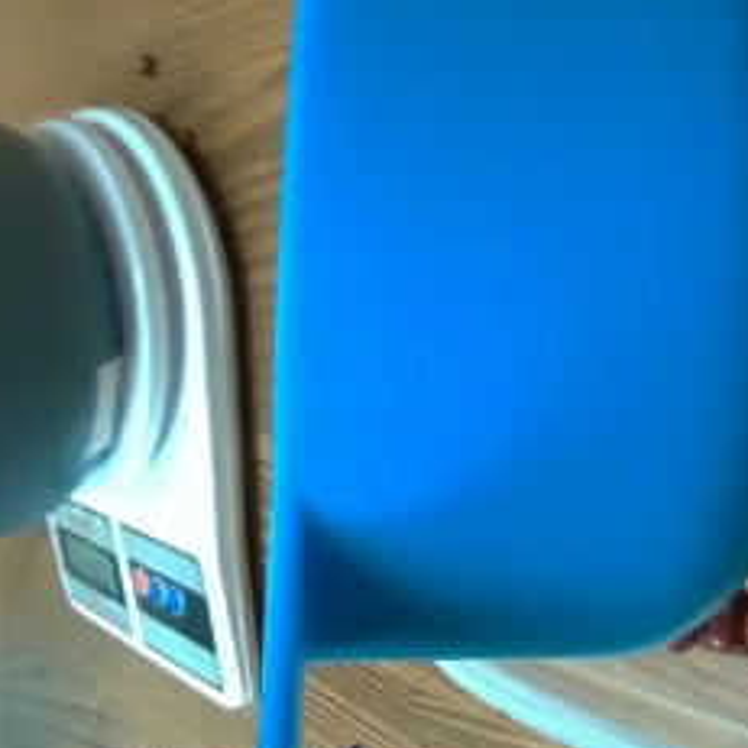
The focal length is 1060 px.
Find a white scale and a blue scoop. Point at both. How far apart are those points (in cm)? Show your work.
White scale: pixel (150, 526), depth ≈ 40.4 cm
Blue scoop: pixel (568, 231), depth ≈ 9.5 cm
Difference across the image ≈ 9.5 cm
Depth difference = 40.4 − 9.5 = 30.9 cm
Total distance = √(difference across the image² + depth difference²) = √(9.5² + 30.9²) = 32.3 cm
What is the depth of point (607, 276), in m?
0.10
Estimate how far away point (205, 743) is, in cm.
44.3
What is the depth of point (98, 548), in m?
0.46
